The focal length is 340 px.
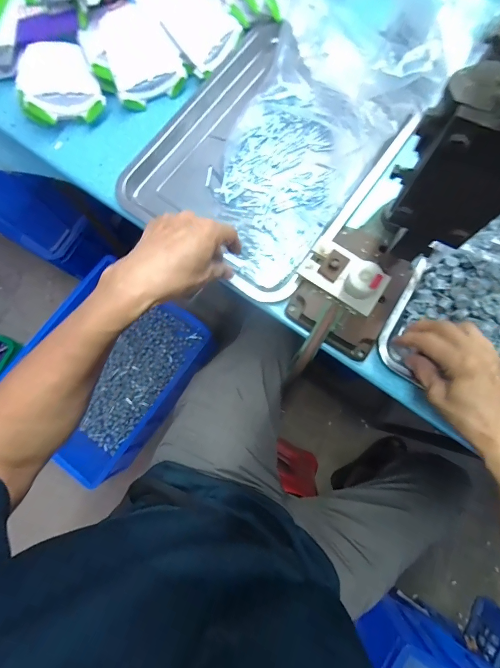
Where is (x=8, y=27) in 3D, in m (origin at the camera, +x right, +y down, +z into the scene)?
(-0.336, -0.426, 0.476)

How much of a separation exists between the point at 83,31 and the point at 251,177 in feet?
1.005

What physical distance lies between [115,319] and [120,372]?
2.942 feet

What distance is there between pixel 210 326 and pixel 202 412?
620 millimetres

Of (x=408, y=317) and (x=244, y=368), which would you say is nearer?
(x=408, y=317)

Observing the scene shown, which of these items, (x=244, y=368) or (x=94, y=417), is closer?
(x=244, y=368)

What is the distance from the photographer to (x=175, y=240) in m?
0.310

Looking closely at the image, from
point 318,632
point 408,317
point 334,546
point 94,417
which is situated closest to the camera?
point 318,632

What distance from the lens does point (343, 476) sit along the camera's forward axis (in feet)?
3.542

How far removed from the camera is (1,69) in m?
0.498

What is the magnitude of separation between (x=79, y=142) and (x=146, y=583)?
55.2cm

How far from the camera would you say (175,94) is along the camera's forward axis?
51.0cm

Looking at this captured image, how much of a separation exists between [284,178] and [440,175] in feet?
1.036

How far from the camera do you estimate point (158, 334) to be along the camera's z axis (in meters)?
1.164

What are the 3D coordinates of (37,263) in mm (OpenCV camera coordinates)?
(-747, -247, 1200)

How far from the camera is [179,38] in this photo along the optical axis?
485mm

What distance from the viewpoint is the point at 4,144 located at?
1.900 feet

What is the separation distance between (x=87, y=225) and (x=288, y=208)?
2.395 feet

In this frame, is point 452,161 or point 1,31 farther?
point 1,31

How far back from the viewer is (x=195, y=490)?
0.461 metres

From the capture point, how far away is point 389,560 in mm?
531

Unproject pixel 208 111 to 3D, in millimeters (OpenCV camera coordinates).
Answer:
(-60, -324, 498)

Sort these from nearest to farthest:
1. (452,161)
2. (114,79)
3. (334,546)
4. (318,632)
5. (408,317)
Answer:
1. (452,161)
2. (318,632)
3. (408,317)
4. (114,79)
5. (334,546)
